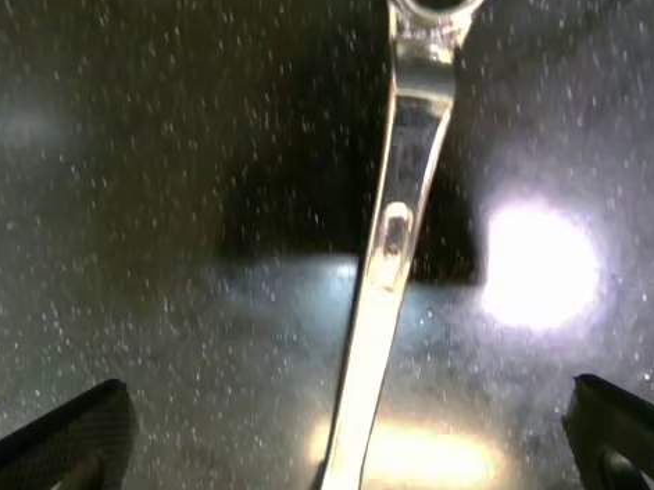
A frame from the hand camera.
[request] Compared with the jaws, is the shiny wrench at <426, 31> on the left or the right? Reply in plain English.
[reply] Measured against the claw, the shiny wrench at <426, 31> lies right.
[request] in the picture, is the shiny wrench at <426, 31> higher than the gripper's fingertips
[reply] Yes.
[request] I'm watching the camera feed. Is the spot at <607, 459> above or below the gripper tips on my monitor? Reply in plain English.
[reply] The spot at <607, 459> appears below the gripper tips in the photo.
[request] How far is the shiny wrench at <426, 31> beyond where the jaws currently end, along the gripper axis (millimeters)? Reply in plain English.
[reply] For the fingertips to be even with the shiny wrench at <426, 31>, the arm must advance 45 millimeters.
